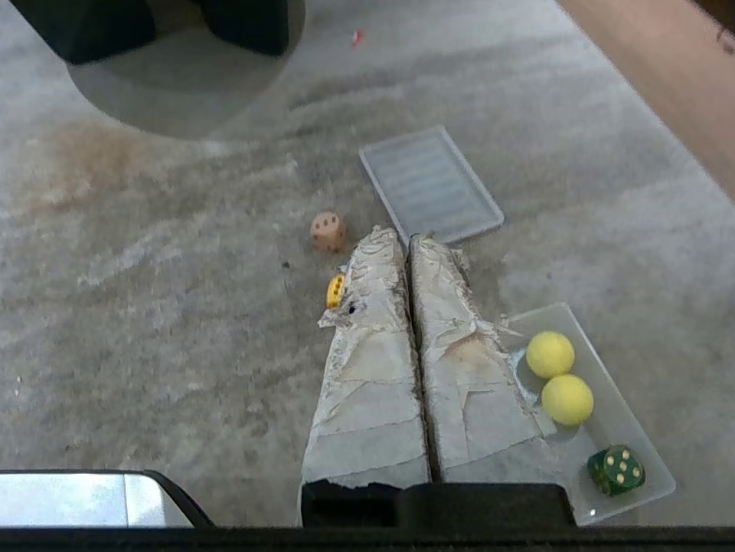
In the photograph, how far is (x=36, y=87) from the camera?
1.18 metres

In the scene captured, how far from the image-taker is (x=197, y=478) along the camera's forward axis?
2.231 feet

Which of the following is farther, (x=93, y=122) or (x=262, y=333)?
(x=93, y=122)

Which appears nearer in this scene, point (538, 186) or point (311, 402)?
point (311, 402)

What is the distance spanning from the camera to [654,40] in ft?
3.84

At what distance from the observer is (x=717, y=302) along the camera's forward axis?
30.98 inches

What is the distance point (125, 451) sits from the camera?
706 mm

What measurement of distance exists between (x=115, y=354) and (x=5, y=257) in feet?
1.09

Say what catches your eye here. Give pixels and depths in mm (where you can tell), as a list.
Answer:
- clear box (624, 417)
- dark green die (616, 469): 613 mm
- yellow die (334, 291)

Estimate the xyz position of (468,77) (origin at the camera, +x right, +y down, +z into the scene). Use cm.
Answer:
(22.9, -44.8, 111.7)

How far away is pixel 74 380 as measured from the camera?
768 millimetres

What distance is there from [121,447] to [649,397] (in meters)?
0.77

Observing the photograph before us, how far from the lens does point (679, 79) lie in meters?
1.09

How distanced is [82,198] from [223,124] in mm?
325

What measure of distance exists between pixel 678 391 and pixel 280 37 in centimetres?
106.5

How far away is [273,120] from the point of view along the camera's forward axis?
1068 mm

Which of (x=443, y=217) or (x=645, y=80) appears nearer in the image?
(x=443, y=217)

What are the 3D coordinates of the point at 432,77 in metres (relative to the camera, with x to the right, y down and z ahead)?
(0.148, -0.452, 1.123)
